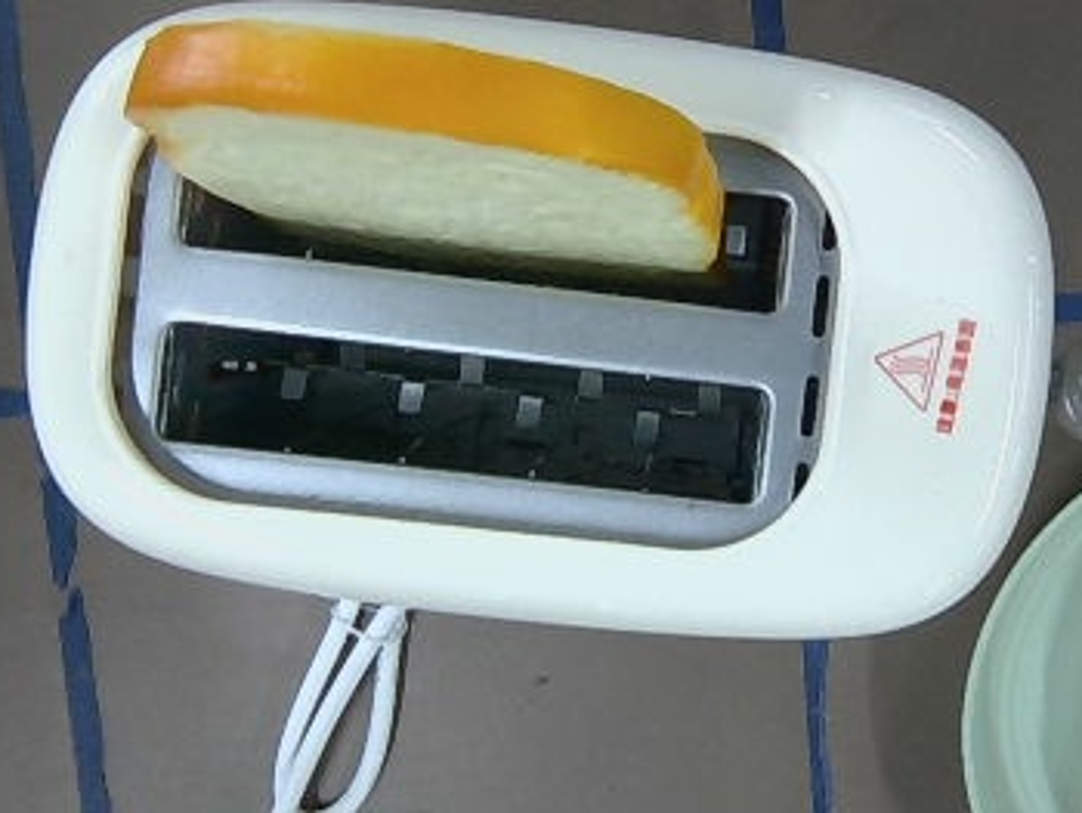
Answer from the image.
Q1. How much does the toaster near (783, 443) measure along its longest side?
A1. 21.9 cm.

